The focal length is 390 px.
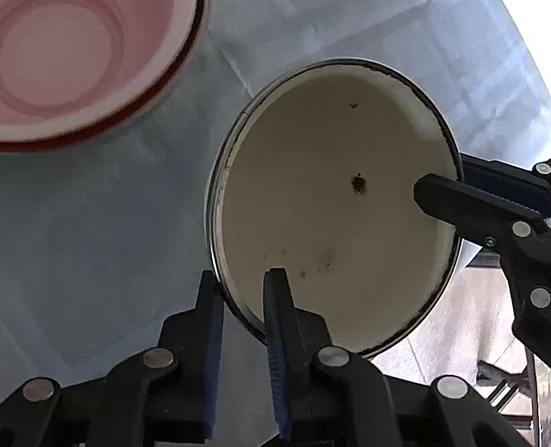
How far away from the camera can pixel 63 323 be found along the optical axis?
0.163 metres

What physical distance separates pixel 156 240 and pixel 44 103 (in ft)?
0.273

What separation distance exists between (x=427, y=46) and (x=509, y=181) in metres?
0.158

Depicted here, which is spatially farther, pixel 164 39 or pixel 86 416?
pixel 164 39

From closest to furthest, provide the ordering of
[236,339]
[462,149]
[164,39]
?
[164,39] < [236,339] < [462,149]

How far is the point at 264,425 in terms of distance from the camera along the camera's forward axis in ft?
0.654

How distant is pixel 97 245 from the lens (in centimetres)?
16.9

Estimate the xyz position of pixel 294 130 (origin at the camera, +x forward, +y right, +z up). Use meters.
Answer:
(0.154, 0.008, 0.037)

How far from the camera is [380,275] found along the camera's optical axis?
16.7 cm

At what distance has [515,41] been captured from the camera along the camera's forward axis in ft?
0.978

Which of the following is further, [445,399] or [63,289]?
[63,289]

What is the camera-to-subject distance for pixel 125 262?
174 millimetres

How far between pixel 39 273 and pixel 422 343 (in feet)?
3.974

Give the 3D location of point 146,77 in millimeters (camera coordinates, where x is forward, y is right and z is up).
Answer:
(115, -41, 47)

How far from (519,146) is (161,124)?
0.288 meters

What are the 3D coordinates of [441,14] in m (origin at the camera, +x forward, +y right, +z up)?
(0.257, 0.136, 0.160)

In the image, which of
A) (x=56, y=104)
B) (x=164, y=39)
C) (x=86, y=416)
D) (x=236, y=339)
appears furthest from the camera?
(x=236, y=339)

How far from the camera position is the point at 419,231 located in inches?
6.40

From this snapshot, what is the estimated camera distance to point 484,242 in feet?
0.427

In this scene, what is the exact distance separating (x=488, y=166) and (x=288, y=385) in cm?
12.1

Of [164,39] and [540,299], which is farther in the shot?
[164,39]

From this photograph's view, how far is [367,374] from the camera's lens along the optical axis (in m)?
0.079

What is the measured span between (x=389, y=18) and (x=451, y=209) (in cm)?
16.5
